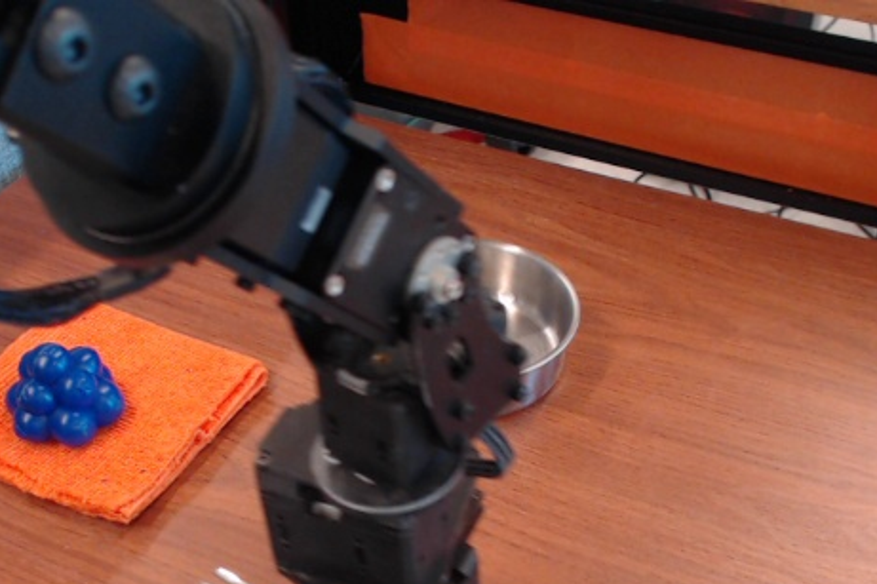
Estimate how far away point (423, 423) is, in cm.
28.3
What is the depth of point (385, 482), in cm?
29.4
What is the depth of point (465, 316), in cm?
26.2
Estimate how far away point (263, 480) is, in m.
0.312
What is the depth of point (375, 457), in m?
0.290
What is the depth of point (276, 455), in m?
0.308
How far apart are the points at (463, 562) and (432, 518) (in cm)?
4.2
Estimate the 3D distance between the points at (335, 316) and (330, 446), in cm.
8.0
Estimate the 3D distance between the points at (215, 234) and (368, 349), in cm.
10.2
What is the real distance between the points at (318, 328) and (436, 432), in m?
0.039
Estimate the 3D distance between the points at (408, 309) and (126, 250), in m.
0.074
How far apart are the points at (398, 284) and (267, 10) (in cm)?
6.8
